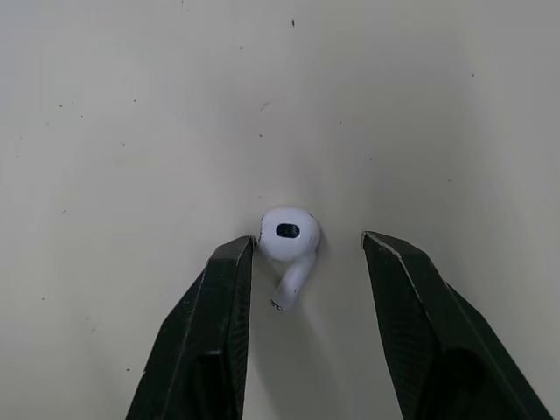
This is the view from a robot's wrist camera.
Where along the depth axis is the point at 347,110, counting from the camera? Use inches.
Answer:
3.8 in
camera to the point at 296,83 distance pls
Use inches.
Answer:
3.7 in
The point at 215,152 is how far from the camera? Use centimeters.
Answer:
9.8 cm
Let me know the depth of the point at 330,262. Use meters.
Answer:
0.101 m
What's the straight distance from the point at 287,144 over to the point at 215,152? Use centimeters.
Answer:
2.1 cm
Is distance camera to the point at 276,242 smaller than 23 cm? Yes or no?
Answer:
yes
